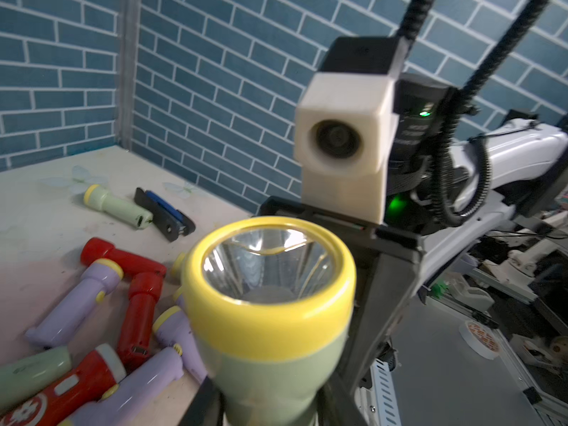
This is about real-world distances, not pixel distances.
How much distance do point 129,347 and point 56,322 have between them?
0.289 feet

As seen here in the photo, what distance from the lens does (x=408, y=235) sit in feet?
0.450

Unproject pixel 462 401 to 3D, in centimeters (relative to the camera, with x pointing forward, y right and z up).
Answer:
(46.7, 34.9, -34.7)

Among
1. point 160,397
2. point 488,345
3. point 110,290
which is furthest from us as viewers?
point 488,345

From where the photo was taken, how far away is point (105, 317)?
314 mm

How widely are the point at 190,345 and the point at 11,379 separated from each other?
0.168 m

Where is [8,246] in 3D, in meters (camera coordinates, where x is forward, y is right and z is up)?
(0.333, -0.417, -0.046)

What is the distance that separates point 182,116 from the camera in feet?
2.258

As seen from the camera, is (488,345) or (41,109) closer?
(41,109)

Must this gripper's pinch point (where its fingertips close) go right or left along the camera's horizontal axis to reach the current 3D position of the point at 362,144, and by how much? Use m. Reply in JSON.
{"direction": "right", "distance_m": 0.034}

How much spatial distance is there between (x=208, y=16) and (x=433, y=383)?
90.1cm

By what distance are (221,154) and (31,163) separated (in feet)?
1.423

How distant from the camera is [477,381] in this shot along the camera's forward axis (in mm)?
532

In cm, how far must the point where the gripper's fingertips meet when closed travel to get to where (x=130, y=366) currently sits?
27.9

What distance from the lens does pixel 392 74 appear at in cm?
8.6

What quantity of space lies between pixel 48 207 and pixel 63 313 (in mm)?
256

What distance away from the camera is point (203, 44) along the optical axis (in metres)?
0.610

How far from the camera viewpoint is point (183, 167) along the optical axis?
29.51 inches

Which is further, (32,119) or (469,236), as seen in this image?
(32,119)

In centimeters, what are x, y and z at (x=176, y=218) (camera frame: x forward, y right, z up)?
(48.4, -22.6, -1.2)

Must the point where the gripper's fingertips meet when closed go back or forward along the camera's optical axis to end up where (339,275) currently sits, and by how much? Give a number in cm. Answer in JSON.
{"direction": "back", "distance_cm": 2.1}

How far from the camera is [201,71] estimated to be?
24.97 inches

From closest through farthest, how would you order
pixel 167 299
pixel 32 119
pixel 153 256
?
1. pixel 167 299
2. pixel 153 256
3. pixel 32 119

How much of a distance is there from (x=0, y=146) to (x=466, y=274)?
1.434m

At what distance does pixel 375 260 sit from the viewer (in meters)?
0.128

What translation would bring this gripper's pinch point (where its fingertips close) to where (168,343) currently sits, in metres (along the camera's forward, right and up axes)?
(0.202, -0.146, -0.104)
